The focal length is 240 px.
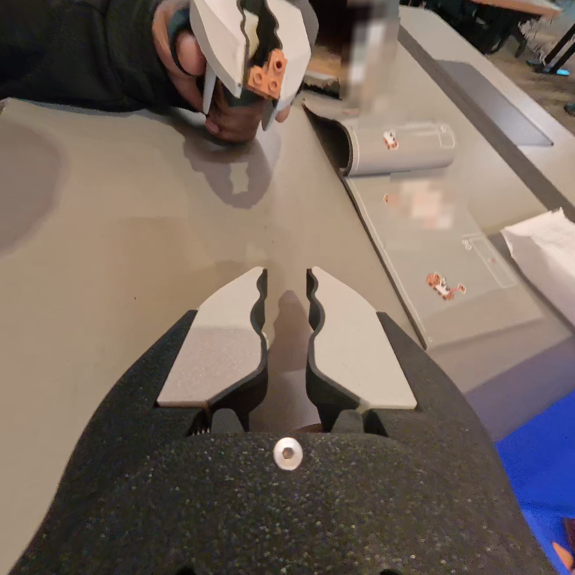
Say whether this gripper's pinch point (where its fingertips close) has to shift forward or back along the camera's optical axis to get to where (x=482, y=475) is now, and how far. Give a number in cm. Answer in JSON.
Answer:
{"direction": "back", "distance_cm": 9.4}

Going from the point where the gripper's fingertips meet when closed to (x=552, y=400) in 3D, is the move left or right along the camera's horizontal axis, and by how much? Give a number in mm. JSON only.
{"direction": "right", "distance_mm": 196}

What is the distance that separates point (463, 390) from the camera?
6.76 inches

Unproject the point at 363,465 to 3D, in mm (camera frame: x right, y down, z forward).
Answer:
(15, 35, 48)

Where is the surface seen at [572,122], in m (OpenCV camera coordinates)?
(2.964, -1.710, 2.507)

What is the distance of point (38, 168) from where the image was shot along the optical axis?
205mm

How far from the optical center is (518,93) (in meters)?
0.441

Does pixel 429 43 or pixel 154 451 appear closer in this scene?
pixel 154 451

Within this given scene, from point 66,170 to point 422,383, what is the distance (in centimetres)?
29.7

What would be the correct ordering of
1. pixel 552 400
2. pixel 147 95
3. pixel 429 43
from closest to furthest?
pixel 552 400 → pixel 147 95 → pixel 429 43

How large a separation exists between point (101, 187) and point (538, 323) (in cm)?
39.3

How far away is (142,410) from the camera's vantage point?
60 millimetres

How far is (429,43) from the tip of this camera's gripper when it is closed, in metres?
0.667

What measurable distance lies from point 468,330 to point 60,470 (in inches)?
10.84

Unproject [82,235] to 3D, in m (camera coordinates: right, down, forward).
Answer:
(-0.155, -0.040, 0.183)

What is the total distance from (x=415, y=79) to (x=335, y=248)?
40.5 centimetres

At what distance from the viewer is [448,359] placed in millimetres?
181

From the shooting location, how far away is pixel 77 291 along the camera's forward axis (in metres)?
0.163

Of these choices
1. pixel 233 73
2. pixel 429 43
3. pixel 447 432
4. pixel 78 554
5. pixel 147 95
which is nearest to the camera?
pixel 78 554

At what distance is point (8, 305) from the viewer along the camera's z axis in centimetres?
15.3

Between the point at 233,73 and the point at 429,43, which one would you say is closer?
the point at 233,73

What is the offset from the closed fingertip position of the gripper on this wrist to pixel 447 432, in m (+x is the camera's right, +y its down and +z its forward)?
(0.038, 0.044, -0.087)

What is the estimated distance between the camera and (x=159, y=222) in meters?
0.199

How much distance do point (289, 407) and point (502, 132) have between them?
1.615ft

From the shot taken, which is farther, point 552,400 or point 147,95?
point 147,95

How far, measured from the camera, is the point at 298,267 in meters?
0.199

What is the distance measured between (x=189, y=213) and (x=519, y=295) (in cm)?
30.4
